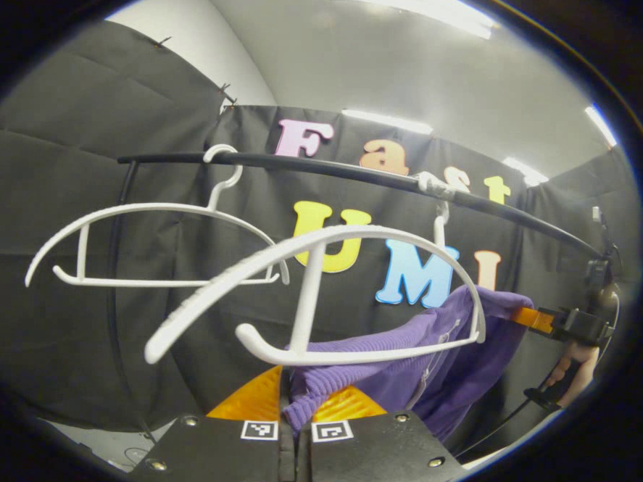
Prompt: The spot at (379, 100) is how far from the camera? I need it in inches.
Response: 95.2 inches

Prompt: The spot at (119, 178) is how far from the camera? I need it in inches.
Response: 22.7 inches

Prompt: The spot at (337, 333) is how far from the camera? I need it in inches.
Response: 34.0 inches

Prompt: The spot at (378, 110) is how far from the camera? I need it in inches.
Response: 104.6 inches

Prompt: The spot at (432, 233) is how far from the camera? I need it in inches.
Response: 38.6 inches

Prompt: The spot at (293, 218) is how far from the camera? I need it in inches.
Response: 39.5 inches

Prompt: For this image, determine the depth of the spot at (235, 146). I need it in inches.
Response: 40.4 inches

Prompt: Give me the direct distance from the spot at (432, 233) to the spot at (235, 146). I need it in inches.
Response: 41.8 inches

